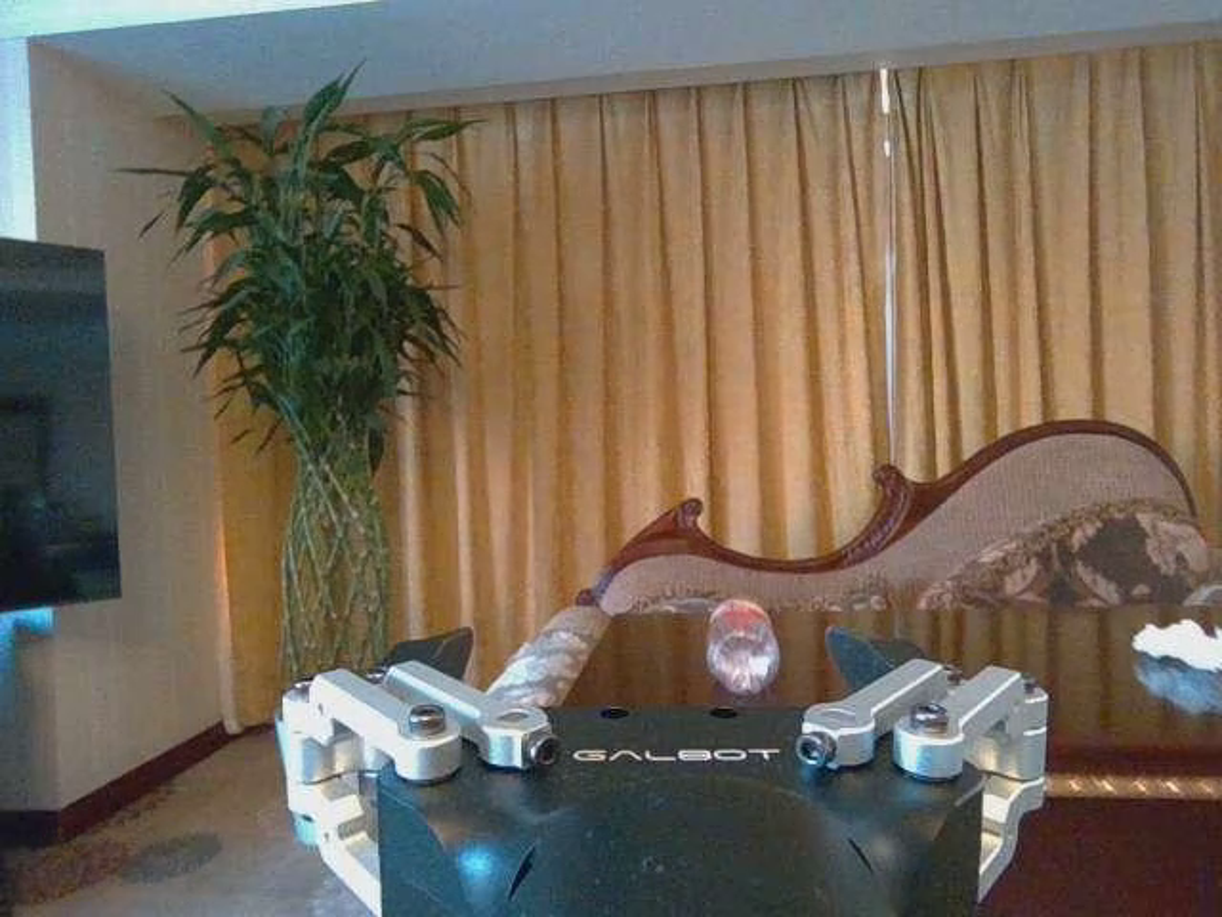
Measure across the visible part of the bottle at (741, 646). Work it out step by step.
True size ≈ 6.2 cm
Edge pixels: (707, 646), (778, 646)
Size in the image = 778 − 707 = 71 px
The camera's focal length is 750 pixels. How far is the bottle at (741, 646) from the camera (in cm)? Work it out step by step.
Distance from the camera = focal length × true size ÷ size in the image = 750 × 6.2 ÷ 71 = 65.5 cm
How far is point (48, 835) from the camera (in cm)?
209.7
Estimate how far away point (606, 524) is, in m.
2.732
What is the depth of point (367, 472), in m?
2.203
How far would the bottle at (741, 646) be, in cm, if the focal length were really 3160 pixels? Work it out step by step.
Distance from the camera = focal length × true size ÷ size in the image = 3160 × 6.2 ÷ 71 = 275.9 cm
